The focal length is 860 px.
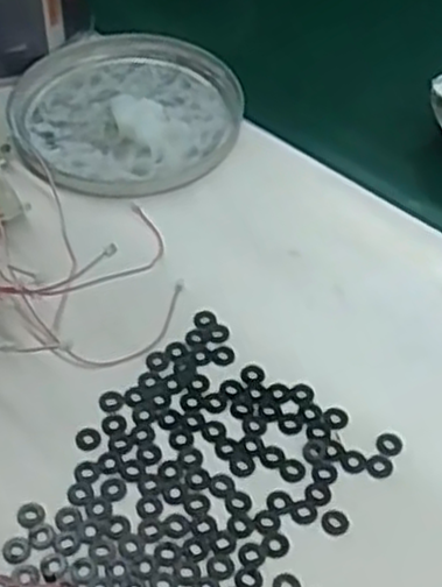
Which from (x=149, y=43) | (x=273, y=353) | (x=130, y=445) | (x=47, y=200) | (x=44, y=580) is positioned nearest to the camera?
(x=44, y=580)

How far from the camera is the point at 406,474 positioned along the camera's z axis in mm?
352

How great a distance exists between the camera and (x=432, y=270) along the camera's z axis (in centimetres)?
42.7

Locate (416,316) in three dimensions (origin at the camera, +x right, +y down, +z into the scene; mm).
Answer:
(92, 11, 409)

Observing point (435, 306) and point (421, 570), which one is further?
point (435, 306)

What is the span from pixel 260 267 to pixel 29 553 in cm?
17.6

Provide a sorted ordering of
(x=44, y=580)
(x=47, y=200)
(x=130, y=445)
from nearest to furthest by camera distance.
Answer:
(x=44, y=580) < (x=130, y=445) < (x=47, y=200)

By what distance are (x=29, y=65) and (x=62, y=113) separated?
39 mm

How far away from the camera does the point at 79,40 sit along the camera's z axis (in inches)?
20.60

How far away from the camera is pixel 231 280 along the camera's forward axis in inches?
16.24

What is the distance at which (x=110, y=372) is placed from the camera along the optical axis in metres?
0.377

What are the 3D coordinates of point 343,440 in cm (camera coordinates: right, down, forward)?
(5.1, 6.2, 35.8)

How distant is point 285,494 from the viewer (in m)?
0.341

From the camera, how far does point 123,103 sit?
1.626 feet

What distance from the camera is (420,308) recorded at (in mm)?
413

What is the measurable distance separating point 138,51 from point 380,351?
25.3 cm

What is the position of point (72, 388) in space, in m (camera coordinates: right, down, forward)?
(-0.065, 0.042, 0.372)

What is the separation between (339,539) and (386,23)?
1.227 metres

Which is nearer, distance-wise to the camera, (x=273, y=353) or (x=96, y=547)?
(x=96, y=547)

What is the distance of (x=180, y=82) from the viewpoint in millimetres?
519

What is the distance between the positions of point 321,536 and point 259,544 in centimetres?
2.5

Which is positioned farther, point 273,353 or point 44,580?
point 273,353

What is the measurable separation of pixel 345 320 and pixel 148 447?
0.384ft
